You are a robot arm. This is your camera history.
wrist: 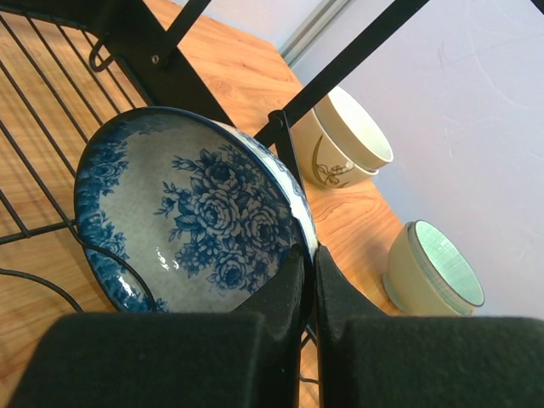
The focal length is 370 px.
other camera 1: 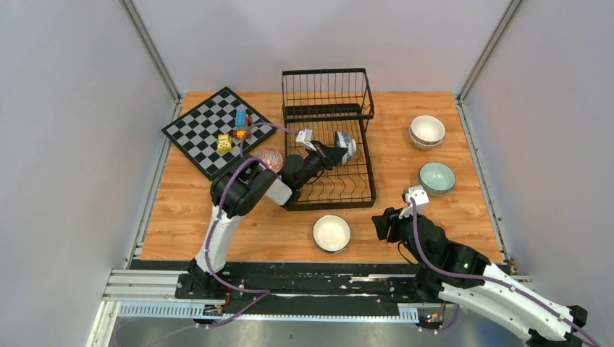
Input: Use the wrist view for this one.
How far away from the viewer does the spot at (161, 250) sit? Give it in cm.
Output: 19 cm
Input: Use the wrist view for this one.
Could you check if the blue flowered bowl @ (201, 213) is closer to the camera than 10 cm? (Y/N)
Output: N
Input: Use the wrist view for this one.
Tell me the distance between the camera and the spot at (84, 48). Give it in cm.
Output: 31 cm
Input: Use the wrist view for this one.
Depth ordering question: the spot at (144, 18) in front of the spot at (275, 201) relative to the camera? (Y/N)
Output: N
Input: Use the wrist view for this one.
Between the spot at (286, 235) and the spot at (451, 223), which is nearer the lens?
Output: the spot at (286, 235)
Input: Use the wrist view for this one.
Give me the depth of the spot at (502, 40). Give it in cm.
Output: 52 cm
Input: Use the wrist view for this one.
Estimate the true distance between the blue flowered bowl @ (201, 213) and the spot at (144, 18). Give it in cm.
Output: 16 cm
